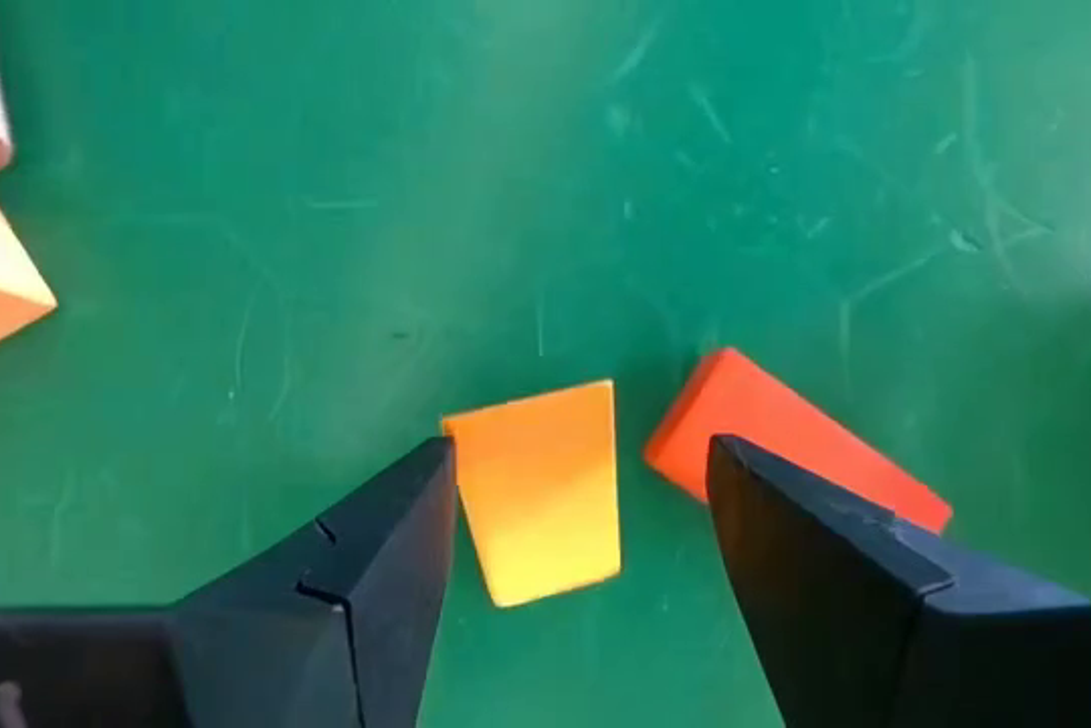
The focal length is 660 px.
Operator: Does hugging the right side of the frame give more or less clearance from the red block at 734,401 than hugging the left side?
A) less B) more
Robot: A
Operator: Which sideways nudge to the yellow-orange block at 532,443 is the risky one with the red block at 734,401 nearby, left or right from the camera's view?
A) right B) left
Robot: A
